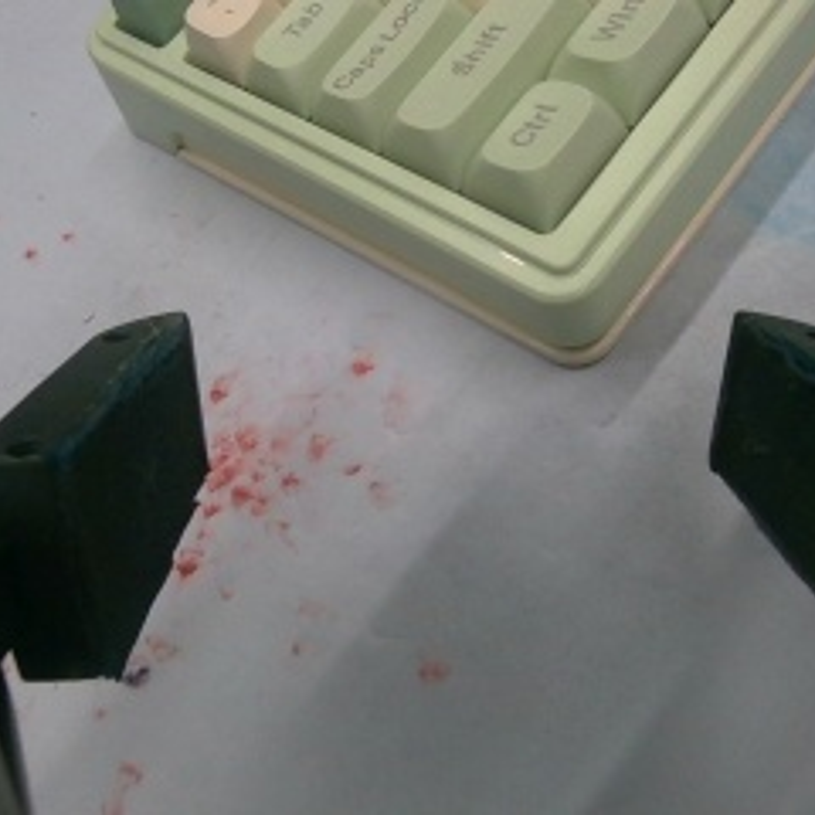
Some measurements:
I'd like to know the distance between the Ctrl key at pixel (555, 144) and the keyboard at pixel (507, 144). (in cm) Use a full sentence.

In the real scene, the Ctrl key at pixel (555, 144) and the keyboard at pixel (507, 144) are separated by 0.8 centimeters, point to point.

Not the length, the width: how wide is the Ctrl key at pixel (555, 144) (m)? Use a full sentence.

For the Ctrl key at pixel (555, 144), the width is 0.022 meters.

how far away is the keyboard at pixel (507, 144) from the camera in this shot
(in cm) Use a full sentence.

The keyboard at pixel (507, 144) lies at roughly 11.5 centimeters from the camera.

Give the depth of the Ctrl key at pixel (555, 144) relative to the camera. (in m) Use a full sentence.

From the viewpoint of this photo, the Ctrl key at pixel (555, 144) is 0.112 meters away.

